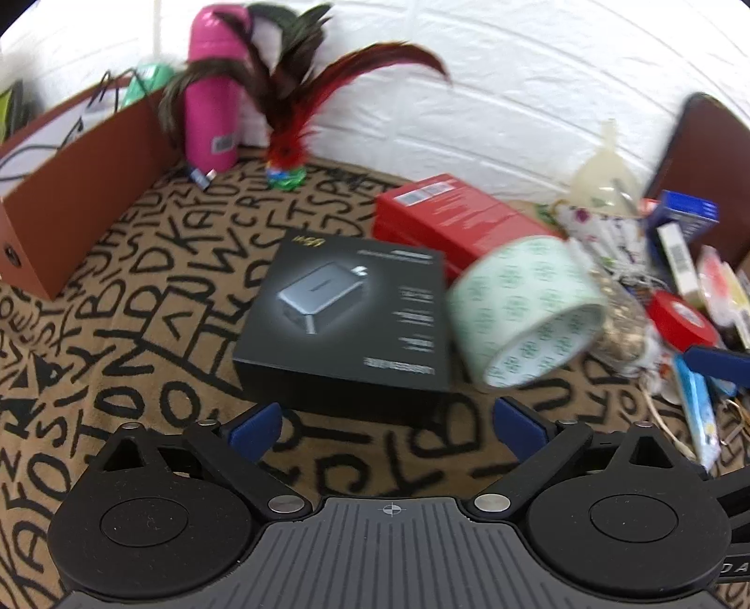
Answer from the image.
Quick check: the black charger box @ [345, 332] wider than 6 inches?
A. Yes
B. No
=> B
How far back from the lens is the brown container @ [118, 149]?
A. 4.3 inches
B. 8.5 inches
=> B
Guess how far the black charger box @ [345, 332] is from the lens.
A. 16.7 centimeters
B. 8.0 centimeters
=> A
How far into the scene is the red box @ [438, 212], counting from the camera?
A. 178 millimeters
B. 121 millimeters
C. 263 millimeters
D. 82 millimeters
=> C
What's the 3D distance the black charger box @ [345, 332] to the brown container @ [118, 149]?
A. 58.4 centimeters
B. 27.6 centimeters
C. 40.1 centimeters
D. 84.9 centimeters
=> B
